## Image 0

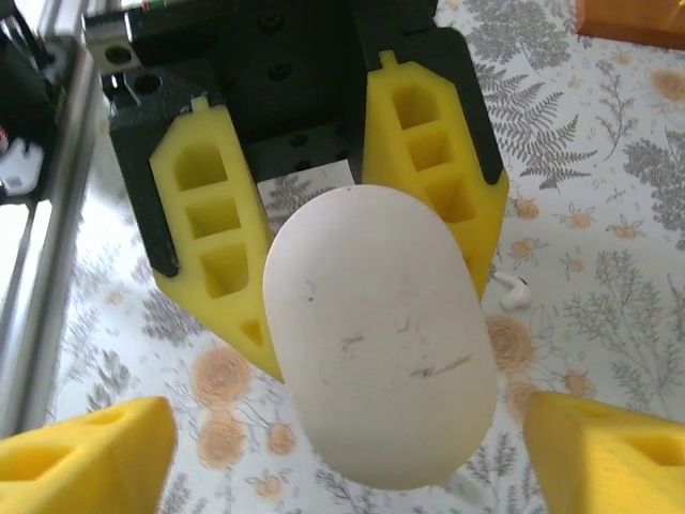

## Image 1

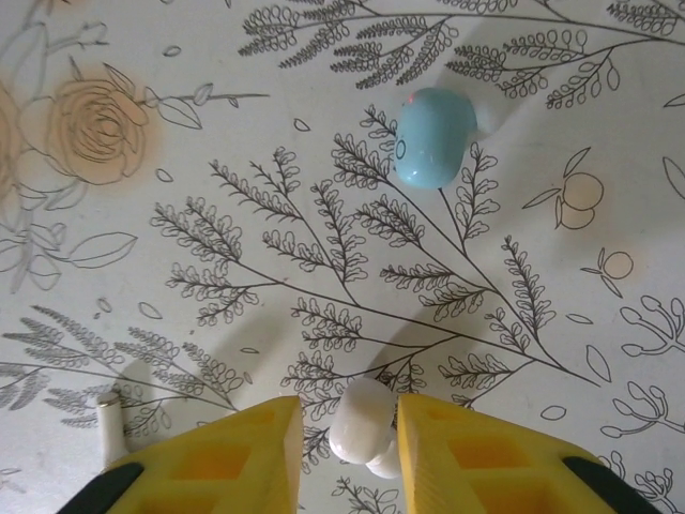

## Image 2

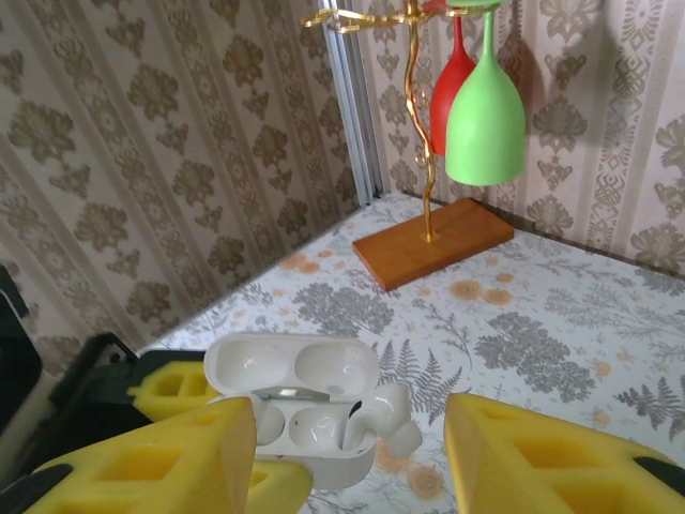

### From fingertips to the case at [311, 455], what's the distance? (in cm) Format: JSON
{"answer_cm": 4.7}

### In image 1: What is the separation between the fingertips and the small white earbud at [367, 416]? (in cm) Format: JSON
{"answer_cm": 0.6}

